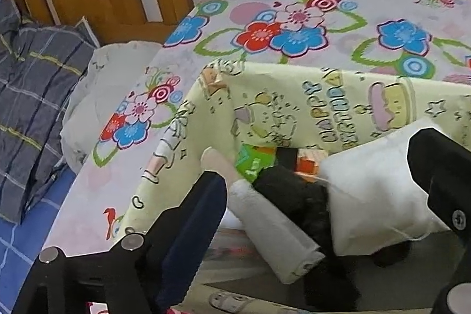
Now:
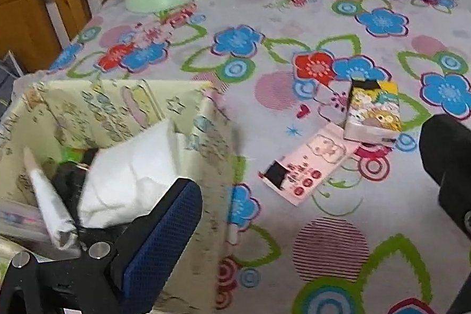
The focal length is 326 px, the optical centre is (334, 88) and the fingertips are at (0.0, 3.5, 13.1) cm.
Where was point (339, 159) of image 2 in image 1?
out of view
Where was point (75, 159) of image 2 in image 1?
[273, 162]
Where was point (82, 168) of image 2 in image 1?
[310, 177]
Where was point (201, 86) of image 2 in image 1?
out of view
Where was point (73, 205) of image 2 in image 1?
[313, 228]
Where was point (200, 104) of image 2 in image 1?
out of view
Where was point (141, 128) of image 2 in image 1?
[376, 131]
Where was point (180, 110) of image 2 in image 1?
[438, 114]
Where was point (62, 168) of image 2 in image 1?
[270, 176]
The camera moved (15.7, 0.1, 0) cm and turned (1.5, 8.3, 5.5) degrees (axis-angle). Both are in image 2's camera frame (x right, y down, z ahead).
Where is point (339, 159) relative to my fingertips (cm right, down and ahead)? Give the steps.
Same point in image 1: out of view, so can't triangulate
Depth ≈ 28.6 cm
Right of the camera ≈ 0.4 cm
Down from the camera ≈ 6.4 cm
Offset = (right, down, depth) − fingertips = (0.4, 6.4, 28.6) − (0.0, 3.5, 13.1) = (0.4, 2.9, 15.5) cm
Between the fingers? no
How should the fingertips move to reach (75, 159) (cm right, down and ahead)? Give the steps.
Same point in image 1: (273, 162)
Lens distortion: too large to triangulate
Depth ≈ 22.3 cm
Right of the camera ≈ -23.6 cm
Down from the camera ≈ 6.5 cm
Offset = (right, down, depth) − fingertips = (-23.6, 6.5, 22.3) − (0.0, 3.5, 13.1) = (-23.6, 3.0, 9.2) cm
Between the fingers? no
